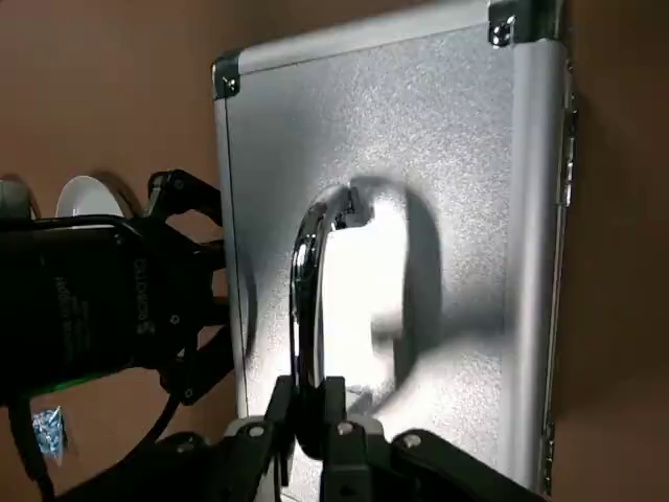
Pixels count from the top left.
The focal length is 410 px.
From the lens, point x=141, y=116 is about 18.6 inches away.
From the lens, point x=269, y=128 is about 7.3 inches away.
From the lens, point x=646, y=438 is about 10.4 inches away.
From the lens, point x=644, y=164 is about 9.6 inches away.
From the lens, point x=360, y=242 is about 6.8 inches away.
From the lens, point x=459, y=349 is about 6.3 inches away.
